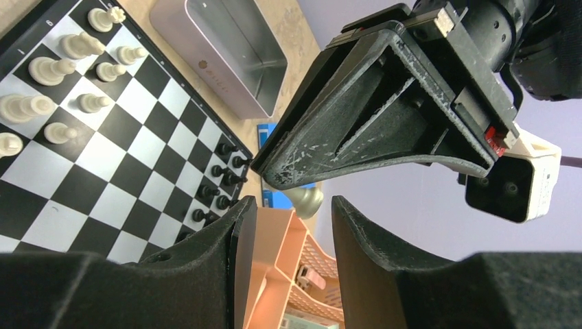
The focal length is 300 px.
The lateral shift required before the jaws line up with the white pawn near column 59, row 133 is 17 centimetres to the left.
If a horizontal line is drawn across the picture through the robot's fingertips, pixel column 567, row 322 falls below it.
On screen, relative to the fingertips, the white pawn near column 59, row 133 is higher.
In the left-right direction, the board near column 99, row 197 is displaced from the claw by 16 centimetres to the left.
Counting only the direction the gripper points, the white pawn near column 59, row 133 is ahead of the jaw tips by 7 centimetres.
